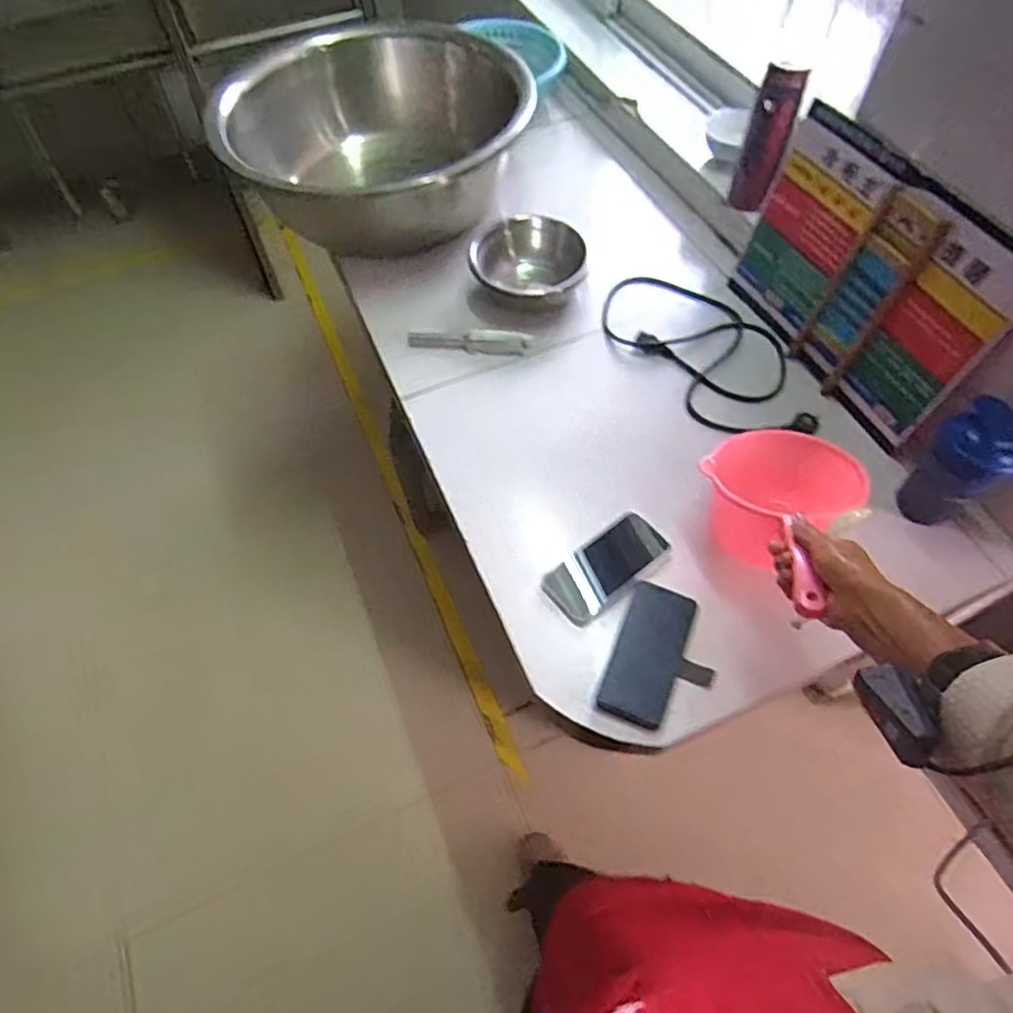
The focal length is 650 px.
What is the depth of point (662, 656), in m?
0.757
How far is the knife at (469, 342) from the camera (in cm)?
104.4
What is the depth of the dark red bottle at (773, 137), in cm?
102.4
